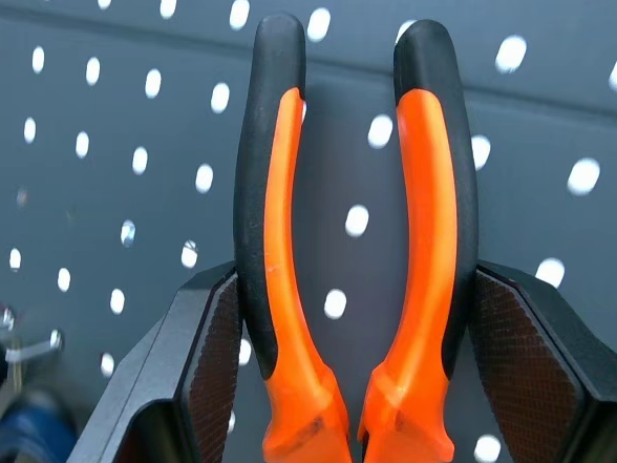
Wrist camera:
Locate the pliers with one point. [429, 234]
